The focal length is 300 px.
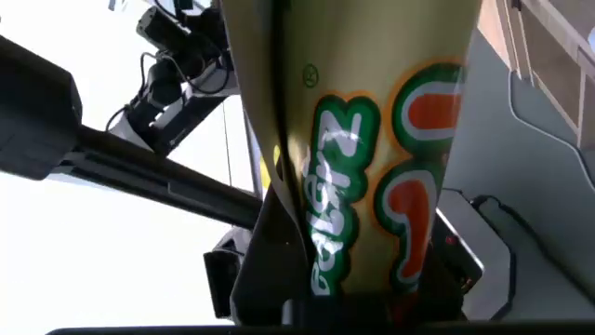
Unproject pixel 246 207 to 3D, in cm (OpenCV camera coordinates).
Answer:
(-6.0, 5.1, 38.9)

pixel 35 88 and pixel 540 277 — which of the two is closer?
pixel 35 88

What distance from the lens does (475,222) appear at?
3.123 feet

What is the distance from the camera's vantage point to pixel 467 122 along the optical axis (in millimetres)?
1110

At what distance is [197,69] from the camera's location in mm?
532

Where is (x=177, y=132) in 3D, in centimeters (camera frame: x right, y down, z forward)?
(-23.7, -7.0, 61.7)

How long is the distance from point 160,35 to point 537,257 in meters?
1.13

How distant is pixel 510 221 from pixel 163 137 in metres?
1.04

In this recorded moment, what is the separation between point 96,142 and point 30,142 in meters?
0.04

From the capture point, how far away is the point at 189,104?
22.88 inches

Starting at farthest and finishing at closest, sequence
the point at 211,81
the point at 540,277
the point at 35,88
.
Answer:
the point at 540,277
the point at 211,81
the point at 35,88

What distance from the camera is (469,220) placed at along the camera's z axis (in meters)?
0.96

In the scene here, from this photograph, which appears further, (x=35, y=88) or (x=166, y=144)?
(x=166, y=144)

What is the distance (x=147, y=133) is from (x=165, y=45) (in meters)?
0.19

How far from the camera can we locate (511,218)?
0.95 m

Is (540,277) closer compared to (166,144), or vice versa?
(166,144)

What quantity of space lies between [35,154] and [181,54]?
1.129 feet

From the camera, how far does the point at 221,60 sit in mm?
537

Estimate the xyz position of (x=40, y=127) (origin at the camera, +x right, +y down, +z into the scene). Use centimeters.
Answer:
(-17.9, -2.8, 21.4)

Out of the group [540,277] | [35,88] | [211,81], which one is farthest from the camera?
[540,277]

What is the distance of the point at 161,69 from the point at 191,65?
0.181 feet

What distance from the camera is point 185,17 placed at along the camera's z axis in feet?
1.65

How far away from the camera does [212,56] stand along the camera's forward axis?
529 mm
